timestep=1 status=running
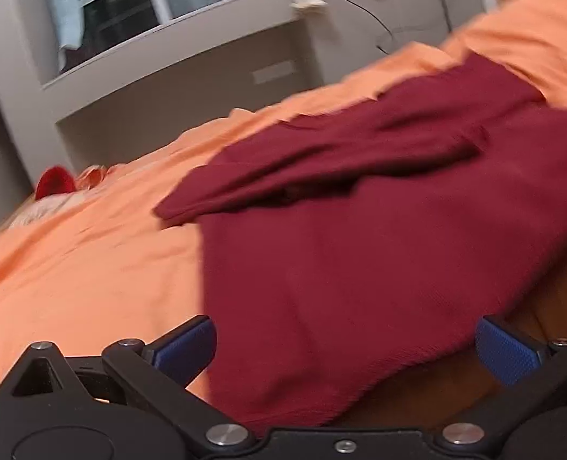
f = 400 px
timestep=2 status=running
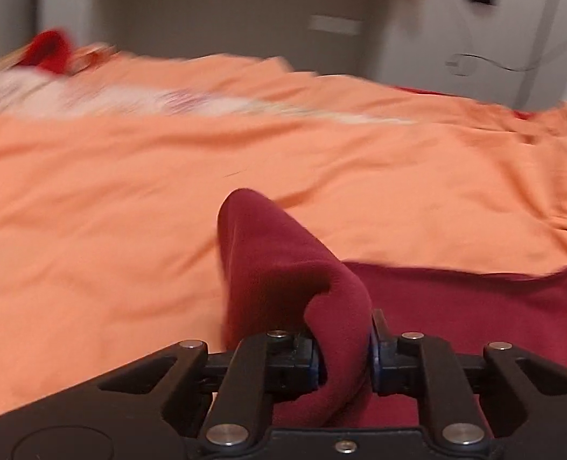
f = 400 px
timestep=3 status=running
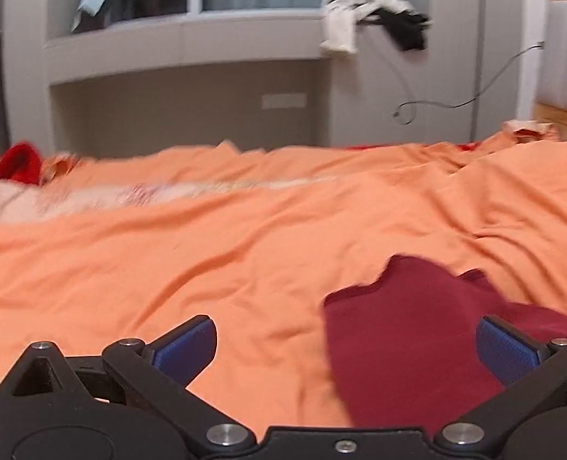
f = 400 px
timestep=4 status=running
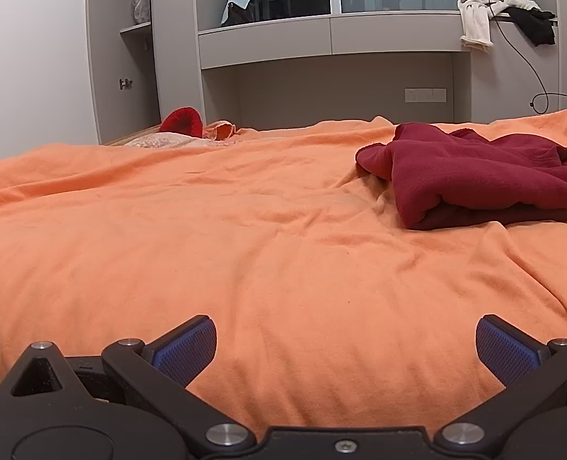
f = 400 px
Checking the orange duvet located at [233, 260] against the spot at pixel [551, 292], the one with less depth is the spot at pixel [551, 292].
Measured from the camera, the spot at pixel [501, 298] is 20.9 cm away.
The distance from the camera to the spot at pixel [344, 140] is 72.0 cm.
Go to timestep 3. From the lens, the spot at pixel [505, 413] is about 6.1 cm away.
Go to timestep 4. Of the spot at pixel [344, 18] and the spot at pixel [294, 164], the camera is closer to the spot at pixel [294, 164].
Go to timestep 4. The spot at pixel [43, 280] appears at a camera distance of 24.1 cm.
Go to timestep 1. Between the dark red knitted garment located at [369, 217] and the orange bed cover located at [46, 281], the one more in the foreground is the dark red knitted garment.
